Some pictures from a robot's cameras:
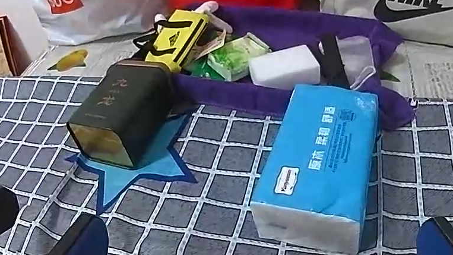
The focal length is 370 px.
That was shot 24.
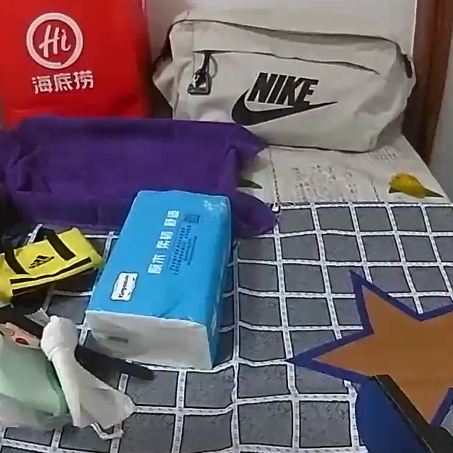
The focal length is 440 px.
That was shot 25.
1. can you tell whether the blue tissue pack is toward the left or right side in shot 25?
left
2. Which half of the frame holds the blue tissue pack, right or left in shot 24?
right
